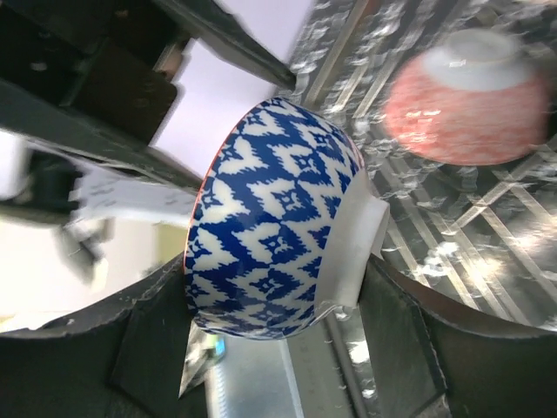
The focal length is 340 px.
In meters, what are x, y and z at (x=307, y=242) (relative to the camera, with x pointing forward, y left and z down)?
(0.117, -0.009, 0.010)

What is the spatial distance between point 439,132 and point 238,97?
631mm

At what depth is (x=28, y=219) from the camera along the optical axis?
1.436 ft

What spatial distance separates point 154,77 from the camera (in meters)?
0.186

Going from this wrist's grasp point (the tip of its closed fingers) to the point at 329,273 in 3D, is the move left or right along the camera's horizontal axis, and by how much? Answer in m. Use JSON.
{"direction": "right", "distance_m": 0.017}

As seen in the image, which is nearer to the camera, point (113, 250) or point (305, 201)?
point (305, 201)

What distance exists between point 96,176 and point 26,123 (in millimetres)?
384

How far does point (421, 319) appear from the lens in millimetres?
73

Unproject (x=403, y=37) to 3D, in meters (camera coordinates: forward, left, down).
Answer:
(0.423, -0.152, -0.220)

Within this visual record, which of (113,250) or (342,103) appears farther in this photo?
(113,250)

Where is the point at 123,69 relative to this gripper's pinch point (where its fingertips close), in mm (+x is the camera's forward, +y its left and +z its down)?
(24, 80, -93)

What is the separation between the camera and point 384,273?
0.113 meters

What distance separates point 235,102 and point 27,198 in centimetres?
48.8

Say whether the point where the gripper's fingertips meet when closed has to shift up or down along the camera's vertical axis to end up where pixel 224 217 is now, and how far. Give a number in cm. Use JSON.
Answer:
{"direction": "up", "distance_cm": 1.8}

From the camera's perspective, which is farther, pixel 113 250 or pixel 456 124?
pixel 113 250

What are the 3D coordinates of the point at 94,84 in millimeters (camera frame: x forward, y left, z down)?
(167, 93, -63)

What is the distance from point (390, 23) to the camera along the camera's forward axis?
1.463 feet

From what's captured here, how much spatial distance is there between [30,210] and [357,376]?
49.6 cm

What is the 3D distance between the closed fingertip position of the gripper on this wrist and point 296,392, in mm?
477

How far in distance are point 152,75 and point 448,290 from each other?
317 mm

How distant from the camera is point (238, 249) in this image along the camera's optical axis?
113 millimetres

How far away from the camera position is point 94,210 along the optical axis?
480mm

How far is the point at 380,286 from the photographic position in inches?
4.14

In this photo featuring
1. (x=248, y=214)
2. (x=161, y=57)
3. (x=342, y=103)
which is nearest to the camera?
(x=248, y=214)

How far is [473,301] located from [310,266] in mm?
261

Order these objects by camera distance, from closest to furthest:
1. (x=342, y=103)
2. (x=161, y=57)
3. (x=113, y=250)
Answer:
(x=161, y=57)
(x=342, y=103)
(x=113, y=250)

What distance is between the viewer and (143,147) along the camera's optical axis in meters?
0.159
